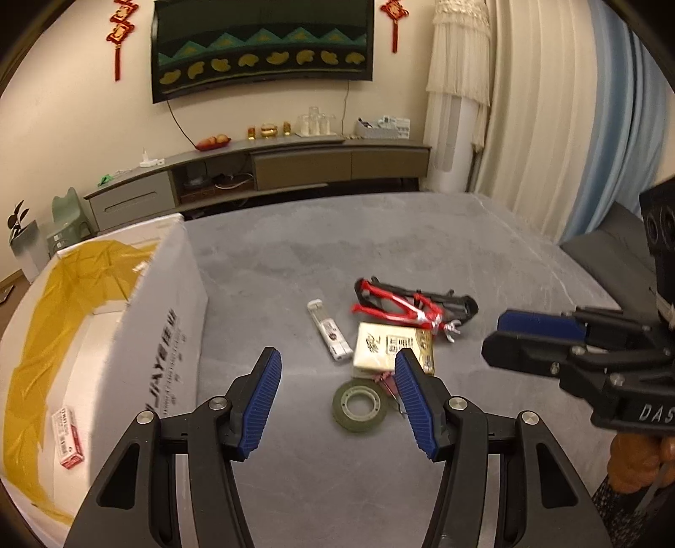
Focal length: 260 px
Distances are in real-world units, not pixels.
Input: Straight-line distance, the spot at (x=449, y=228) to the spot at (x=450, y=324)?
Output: around 28.2 centimetres
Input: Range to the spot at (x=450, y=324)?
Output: around 25.5 centimetres
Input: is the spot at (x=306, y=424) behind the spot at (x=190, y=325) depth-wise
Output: no
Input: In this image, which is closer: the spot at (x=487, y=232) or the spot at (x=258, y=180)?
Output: the spot at (x=487, y=232)
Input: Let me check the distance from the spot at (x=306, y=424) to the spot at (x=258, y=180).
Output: around 139.8 centimetres
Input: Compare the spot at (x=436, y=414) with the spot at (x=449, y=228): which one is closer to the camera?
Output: the spot at (x=436, y=414)
